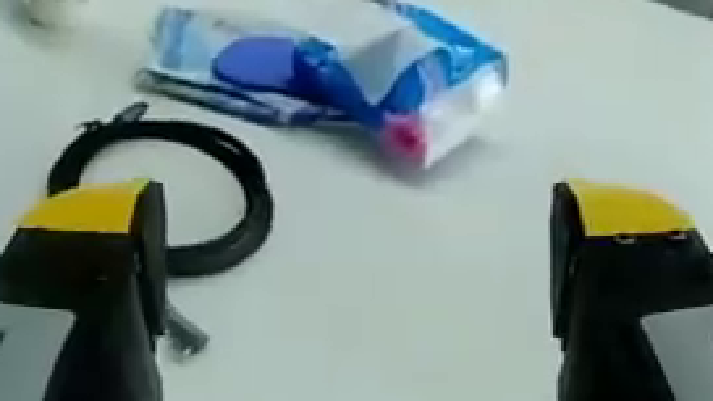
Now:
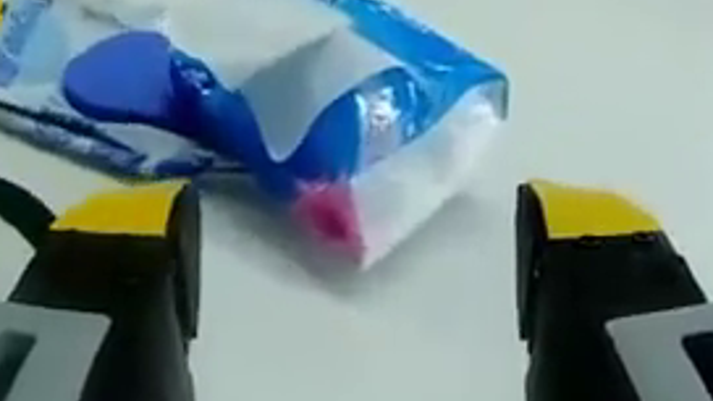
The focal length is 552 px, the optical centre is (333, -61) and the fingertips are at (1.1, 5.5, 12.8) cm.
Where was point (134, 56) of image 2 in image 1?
[259, 51]
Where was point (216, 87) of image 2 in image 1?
[326, 66]
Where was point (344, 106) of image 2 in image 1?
[413, 70]
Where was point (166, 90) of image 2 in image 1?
[289, 71]
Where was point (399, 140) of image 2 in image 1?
[445, 86]
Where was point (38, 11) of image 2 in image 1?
[183, 22]
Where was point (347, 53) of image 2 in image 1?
[411, 40]
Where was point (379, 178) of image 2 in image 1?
[436, 108]
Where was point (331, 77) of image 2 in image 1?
[404, 53]
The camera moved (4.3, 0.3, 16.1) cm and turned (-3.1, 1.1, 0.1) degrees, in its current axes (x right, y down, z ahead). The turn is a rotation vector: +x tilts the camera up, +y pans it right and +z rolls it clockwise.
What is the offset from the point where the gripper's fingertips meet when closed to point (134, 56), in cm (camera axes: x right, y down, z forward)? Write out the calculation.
In image 1: (259, 51)
Lens distortion: too large to triangulate
Depth ~ 29.6 cm
Right of the camera ~ -11.3 cm
Down from the camera ~ 6.7 cm
From the fingertips = (right, down, depth) - fingertips = (-11.3, 6.7, 29.6) - (1.1, 5.5, 12.8) = (-12.4, 1.2, 16.8) cm
Is that point where the fingertips would close? no
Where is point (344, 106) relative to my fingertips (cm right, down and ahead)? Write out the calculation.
In image 1: (413, 70)
Lens distortion: small
Corrected for the turn = (413, 70) rotated by (3.1, -1.1, -0.1) degrees = (402, 38)
Shift in y = 38 - 106 = -68 px
Pixels from centre = 38 - (-61) = 99 px
Depth = (focal length * move down - pixels from centre * move ahead) / shift = (552 * 0.3 - 99 * 16.1) / (-68) = (165.6 - 1593.9) / (-68) = -1428.3 / (-68) = 21.0 cm
Right of the camera ~ 0.4 cm
Down from the camera ~ 6.5 cm
From the fingertips = (right, down, depth) - fingertips = (0.4, 6.5, 21.0) - (1.1, 5.5, 12.8) = (-0.7, 1.0, 8.2) cm
Is that point where the fingertips would close? no
